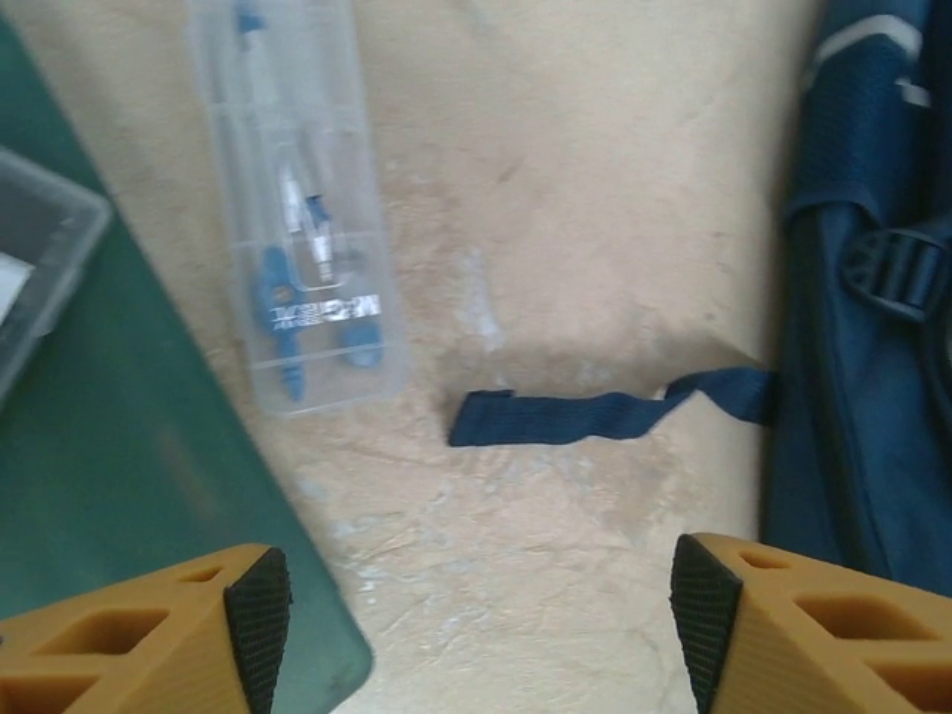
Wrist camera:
Input: move needed by the fingertips to reach the black plastic buckle, gripper frame
Output: Move the gripper 0.163 m right, 0.004 m up and 0.145 m forward.
Input: How far apart sideways are the gripper tips and the green case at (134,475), and in what direction?
Output: Estimate: 0.081 m left.
Input: What lateral offset separates the bag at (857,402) from the gripper's fingertips?
Output: Best guess: 0.145 m right.
Input: Follow the gripper's pointing line: does it get within 0.01 m of the dark strap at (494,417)? Write 1 for yes and 0 for no.
Output: 0
Input: Tell me how much farther the gripper must advance to line up with the green case.
Output: 0.040 m or so.
